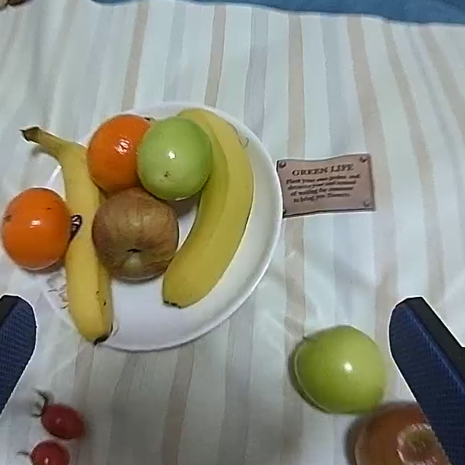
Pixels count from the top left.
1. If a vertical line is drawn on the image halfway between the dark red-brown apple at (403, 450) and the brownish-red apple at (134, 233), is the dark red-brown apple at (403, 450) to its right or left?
Right
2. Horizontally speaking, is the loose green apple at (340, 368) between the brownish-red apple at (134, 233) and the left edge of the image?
No
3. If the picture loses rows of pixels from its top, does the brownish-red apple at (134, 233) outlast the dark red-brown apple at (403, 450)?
No
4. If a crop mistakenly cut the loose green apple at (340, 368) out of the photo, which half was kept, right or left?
Left
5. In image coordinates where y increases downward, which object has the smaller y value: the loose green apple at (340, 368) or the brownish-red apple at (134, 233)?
The brownish-red apple
